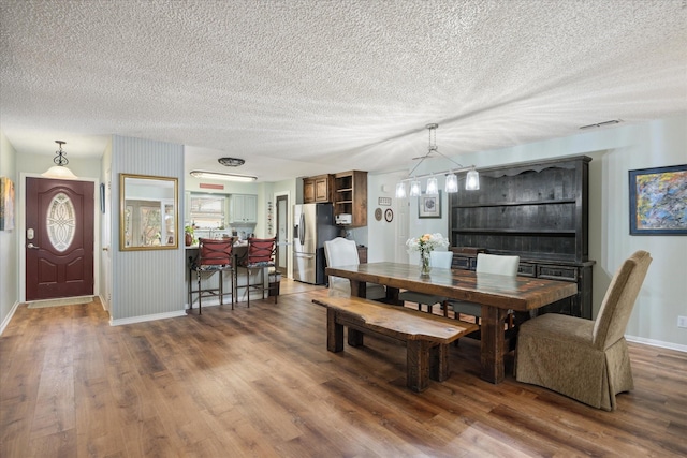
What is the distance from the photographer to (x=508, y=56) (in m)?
2.19

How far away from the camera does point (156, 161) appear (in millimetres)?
4426

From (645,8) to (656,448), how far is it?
2.30 metres

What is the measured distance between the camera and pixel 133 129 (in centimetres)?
385

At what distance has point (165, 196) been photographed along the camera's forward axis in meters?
4.51

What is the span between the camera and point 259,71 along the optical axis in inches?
95.8

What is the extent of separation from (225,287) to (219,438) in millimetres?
3529

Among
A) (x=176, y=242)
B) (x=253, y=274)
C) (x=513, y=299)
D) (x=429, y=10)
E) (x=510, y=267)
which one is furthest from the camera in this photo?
(x=253, y=274)

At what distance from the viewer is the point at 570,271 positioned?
12.6 ft

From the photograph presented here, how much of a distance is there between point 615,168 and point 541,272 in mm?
1380

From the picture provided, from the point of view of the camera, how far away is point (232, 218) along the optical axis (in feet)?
29.0

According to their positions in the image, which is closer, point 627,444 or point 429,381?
point 627,444

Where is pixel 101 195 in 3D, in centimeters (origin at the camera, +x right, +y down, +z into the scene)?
(-390, -54, 562)

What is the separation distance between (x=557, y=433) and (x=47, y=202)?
22.7ft

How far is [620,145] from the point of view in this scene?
3.79m

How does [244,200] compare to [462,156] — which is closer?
[462,156]

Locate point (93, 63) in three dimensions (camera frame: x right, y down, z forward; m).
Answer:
(-1.65, -1.09, 2.30)

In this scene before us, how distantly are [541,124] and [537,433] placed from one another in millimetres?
2957

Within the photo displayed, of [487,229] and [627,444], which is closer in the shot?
[627,444]

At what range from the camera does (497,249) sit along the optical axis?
15.9 feet

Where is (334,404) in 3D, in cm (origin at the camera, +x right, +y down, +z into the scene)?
(-6, 119, 237)

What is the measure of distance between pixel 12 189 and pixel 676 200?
7.59 meters

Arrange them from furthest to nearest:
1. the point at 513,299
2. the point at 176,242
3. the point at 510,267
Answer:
1. the point at 176,242
2. the point at 510,267
3. the point at 513,299
